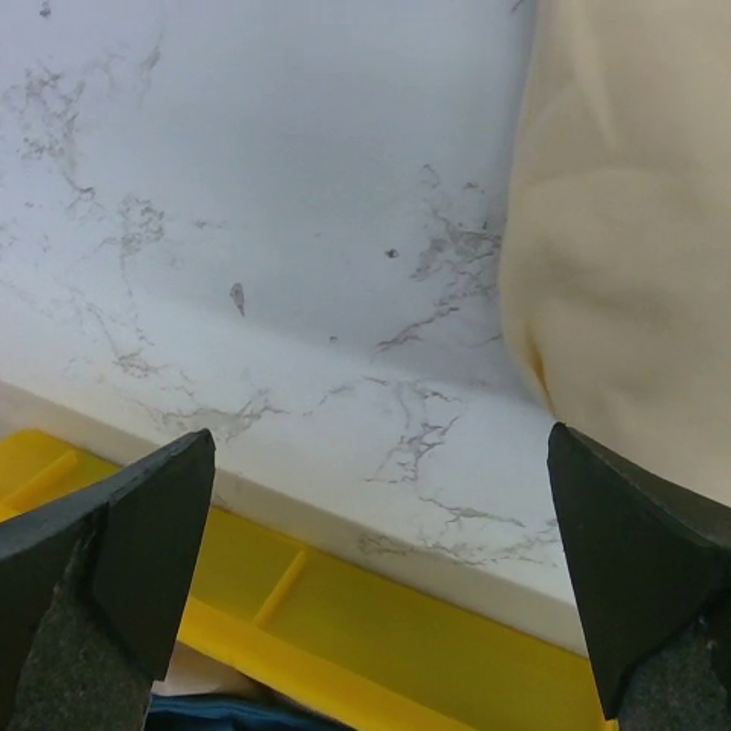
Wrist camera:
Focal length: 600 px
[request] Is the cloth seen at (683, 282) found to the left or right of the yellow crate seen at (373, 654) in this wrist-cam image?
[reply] right
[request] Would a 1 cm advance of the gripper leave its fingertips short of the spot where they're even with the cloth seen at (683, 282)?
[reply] yes
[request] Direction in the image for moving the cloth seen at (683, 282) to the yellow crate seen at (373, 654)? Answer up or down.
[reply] down
